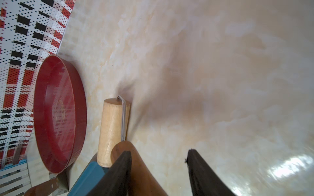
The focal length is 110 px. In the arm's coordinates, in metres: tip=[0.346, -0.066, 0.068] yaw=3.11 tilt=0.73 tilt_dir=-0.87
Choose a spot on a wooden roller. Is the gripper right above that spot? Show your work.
Wooden roller: at (112, 131)
Going straight down, the gripper lands at: (180, 140)
Offset right in the picture ≈ -0.093 m
Offset up in the picture ≈ 0.007 m
Picture right, in the arm's axes = (cos(yaw), sin(yaw)) = (cos(3.11), sin(3.11)) = (-1.000, 0.032)
Picture up, in the arm's axes = (-sin(yaw), cos(yaw)) = (-0.032, -1.000)
Move = offset right × picture right + offset up × picture up = -0.093 × (-1.000, 0.032) + 0.007 × (-0.032, -1.000) = (0.093, -0.010) m
New position = tip + move = (0.346, -0.066) + (0.093, -0.010) = (0.439, -0.076) m
Distance to move = √(0.093² + (-0.010)²) = 0.094 m
Lined up (within 0.02 m)? 0.094 ≥ 0.02, so no
